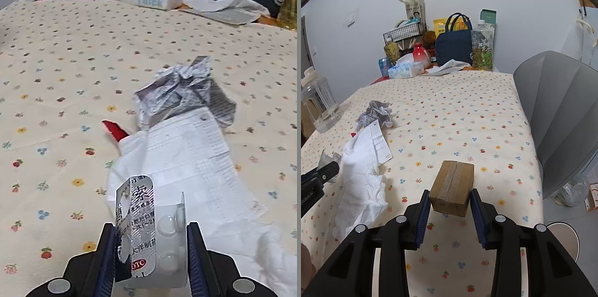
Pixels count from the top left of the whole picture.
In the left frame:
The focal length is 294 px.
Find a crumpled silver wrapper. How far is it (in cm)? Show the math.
Location: (183, 91)
Edge pixels: (134, 93), (223, 91)
Span in pixels = √((223 − 134)² + (93 − 91)²) = 89 px
Actual span ≈ 6.5 cm
Distance = focal length × actual span / span in pixels = 294 × 6.5 / 89 = 21.5 cm
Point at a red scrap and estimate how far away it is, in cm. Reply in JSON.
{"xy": [112, 129], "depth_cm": 21.5}
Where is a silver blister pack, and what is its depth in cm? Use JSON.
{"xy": [145, 225], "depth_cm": 10.7}
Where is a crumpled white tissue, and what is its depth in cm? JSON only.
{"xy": [283, 268], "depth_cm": 13.5}
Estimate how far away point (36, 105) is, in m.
0.256
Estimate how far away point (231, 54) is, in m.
0.374
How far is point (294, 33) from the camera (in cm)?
47.3
